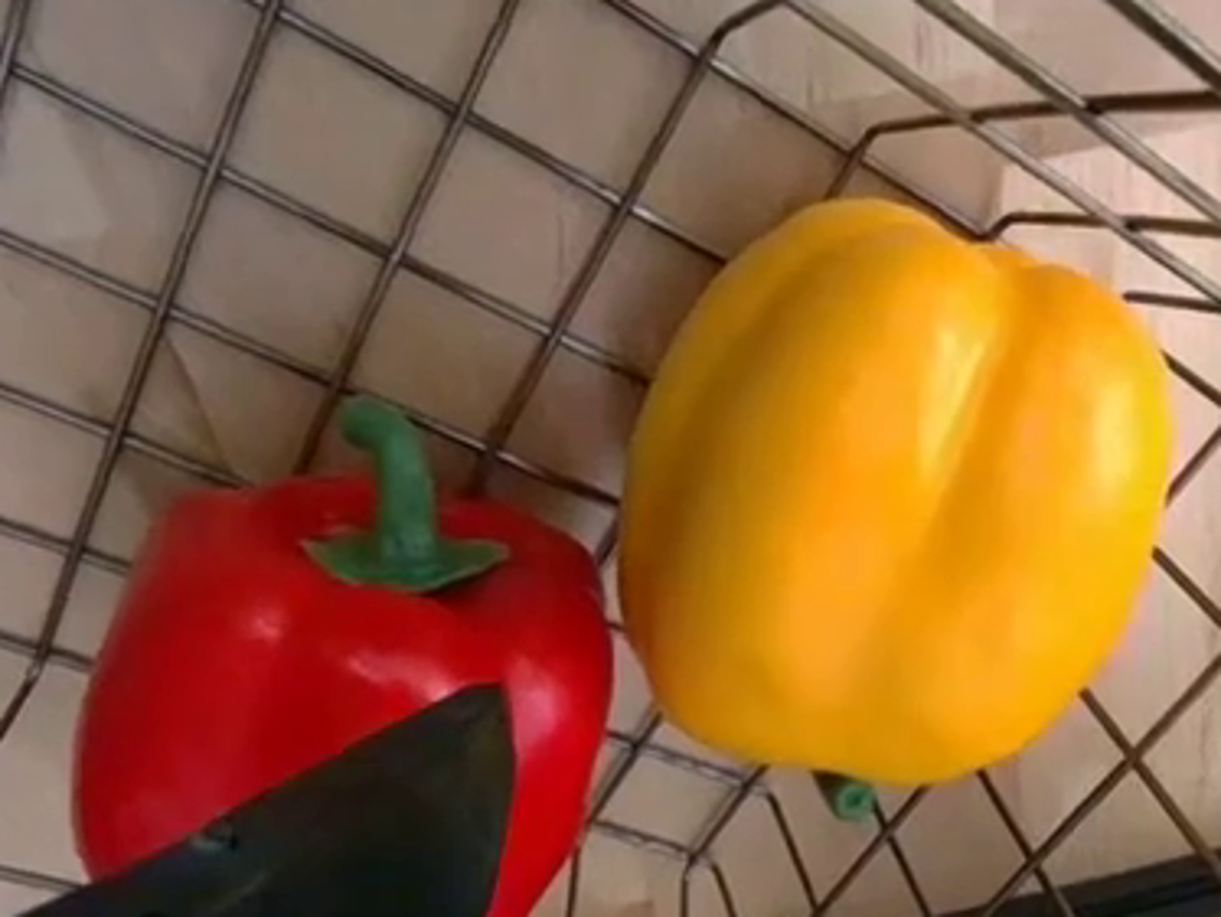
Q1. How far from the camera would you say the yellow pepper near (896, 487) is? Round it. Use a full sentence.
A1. The camera sees the yellow pepper near (896, 487) at a depth of 13 centimetres.

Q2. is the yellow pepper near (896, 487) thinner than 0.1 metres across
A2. yep

